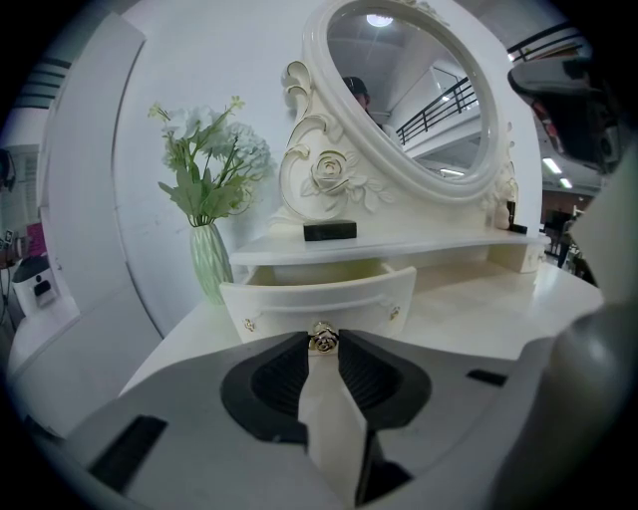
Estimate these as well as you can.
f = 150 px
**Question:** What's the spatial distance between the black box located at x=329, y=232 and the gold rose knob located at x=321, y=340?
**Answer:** Close to 0.112 m.

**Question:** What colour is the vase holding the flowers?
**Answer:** The vase is pale green.

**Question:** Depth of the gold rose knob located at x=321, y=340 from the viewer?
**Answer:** Roughly 0.102 m.

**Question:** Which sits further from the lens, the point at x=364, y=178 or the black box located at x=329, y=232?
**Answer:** The point at x=364, y=178 sits farther back.

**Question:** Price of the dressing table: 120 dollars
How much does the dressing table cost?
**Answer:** The dressing table costs 120 dollars.

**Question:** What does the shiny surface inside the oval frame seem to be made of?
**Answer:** It seems to be made of mirrored glass.

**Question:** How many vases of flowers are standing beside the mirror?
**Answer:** Just one.

